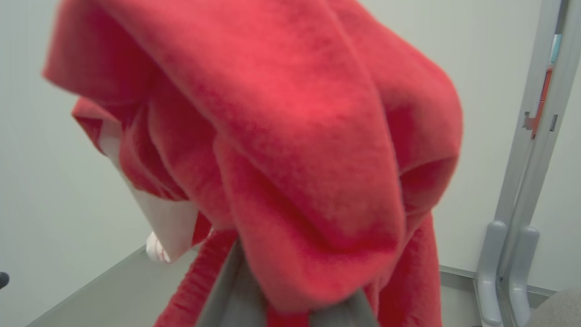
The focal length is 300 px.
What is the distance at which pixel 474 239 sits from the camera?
0.76m

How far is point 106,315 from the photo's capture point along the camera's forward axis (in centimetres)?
75.4

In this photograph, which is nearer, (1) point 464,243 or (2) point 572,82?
(2) point 572,82

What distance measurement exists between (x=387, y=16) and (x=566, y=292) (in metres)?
0.60

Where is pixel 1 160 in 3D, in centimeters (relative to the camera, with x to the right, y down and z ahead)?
(-57.1, -0.5, 54.4)

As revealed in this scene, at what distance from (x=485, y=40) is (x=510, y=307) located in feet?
1.94

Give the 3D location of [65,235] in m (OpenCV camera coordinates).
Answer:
(-0.535, 0.173, 0.677)

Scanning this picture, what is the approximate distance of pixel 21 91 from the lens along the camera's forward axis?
21.96 inches

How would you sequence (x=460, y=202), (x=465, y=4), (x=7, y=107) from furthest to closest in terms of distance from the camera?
(x=460, y=202)
(x=465, y=4)
(x=7, y=107)

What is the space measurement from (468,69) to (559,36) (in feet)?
0.54

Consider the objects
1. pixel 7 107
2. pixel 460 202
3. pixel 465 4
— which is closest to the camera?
pixel 7 107

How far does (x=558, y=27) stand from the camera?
0.58 meters

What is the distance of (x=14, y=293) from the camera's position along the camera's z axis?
592 mm

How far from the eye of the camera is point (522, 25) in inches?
23.36

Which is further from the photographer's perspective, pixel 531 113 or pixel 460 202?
pixel 460 202

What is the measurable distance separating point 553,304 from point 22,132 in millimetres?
956

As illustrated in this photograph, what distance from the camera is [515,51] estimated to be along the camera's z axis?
2.004 ft

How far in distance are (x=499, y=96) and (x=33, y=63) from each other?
0.98m

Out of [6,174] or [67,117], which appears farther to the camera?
[67,117]

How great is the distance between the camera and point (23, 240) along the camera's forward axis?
59.6 centimetres

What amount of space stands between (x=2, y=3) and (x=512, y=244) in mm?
1200

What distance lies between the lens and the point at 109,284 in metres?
0.85

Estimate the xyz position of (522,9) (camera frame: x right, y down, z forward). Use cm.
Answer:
(45.8, -30.4, 58.5)
